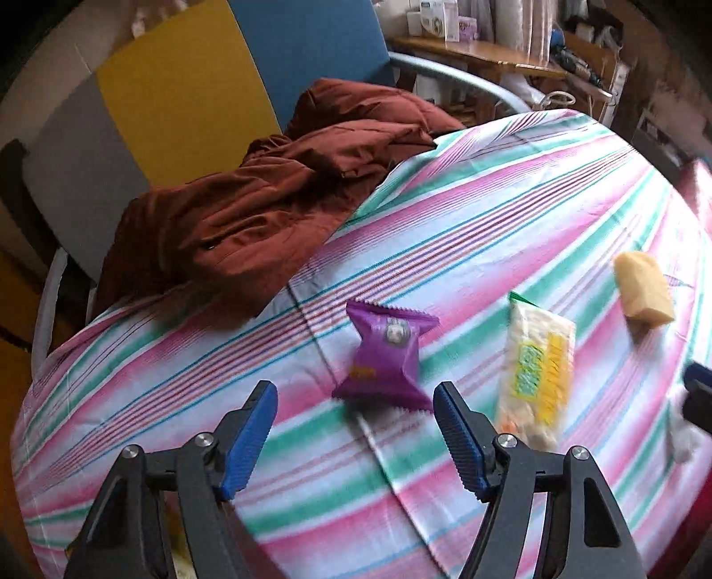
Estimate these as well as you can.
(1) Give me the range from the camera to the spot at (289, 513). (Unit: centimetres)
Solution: Roughly 13.1 centimeters.
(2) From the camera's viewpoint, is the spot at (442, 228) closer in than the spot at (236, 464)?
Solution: No.
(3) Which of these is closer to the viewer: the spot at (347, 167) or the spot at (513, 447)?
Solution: The spot at (513, 447).
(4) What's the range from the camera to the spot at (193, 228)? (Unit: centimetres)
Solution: Roughly 17.0 centimeters.
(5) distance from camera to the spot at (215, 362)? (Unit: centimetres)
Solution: Roughly 18.3 centimeters.
